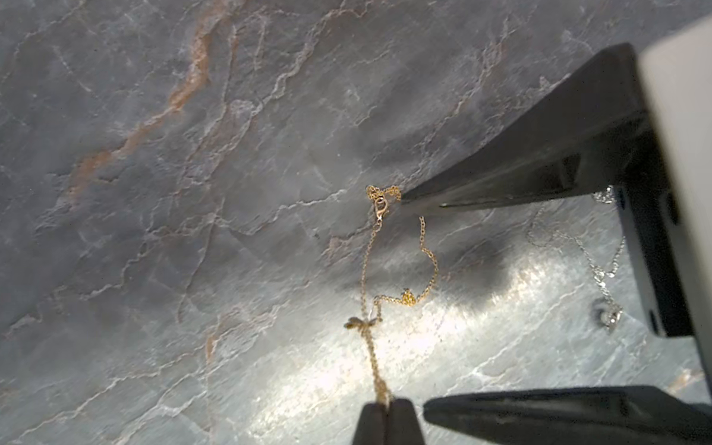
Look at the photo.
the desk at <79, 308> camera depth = 7 in.
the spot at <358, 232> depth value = 7 in.
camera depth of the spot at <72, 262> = 7 in.
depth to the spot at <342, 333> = 8 in.
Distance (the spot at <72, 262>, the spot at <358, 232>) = 5 in.
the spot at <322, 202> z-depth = 7 in.
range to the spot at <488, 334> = 8 in.
